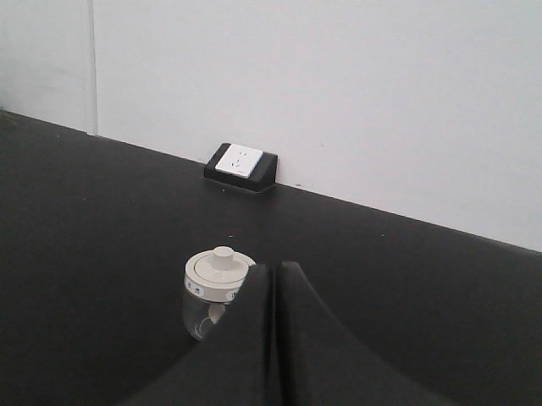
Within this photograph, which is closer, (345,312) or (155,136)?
(345,312)

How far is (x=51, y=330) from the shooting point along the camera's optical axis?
0.463 metres

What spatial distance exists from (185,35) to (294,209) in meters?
0.496

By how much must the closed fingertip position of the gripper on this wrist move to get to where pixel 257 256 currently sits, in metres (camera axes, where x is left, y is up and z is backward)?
(0.022, -0.079, -0.538)

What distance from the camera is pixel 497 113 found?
756 mm

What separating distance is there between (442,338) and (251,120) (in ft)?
2.067

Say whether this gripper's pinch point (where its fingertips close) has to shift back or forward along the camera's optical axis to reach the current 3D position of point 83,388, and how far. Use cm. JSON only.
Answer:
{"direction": "forward", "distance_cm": 27.5}

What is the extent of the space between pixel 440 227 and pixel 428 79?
292 mm

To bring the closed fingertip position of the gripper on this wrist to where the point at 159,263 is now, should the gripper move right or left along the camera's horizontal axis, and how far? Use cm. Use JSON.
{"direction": "left", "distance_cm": 16.4}

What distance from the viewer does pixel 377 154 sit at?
0.872 metres

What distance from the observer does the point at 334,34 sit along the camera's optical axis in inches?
33.18

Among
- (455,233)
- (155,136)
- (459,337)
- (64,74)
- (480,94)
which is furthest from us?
(64,74)

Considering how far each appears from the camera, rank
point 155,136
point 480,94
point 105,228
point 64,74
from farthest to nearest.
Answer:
point 64,74 > point 155,136 > point 480,94 > point 105,228

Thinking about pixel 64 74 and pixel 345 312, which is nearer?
pixel 345 312

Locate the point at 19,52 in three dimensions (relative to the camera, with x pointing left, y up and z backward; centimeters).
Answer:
(75.5, 40.4, -125.6)

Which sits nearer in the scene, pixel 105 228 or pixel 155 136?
pixel 105 228

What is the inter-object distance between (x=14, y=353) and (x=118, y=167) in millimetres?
594

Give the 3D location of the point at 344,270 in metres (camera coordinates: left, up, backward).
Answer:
(-0.112, -0.128, -0.648)

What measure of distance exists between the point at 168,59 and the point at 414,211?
0.680 m

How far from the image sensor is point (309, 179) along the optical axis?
3.138 ft

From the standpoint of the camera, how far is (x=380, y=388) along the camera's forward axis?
0.205 ft

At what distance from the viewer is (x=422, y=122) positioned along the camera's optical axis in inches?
32.15

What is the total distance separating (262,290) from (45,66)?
1.356m

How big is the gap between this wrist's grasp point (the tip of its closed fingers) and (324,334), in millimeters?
41

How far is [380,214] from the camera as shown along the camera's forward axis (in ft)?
2.864

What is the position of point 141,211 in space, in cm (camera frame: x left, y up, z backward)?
(23.8, -4.4, -76.3)

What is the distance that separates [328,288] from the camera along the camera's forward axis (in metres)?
0.597
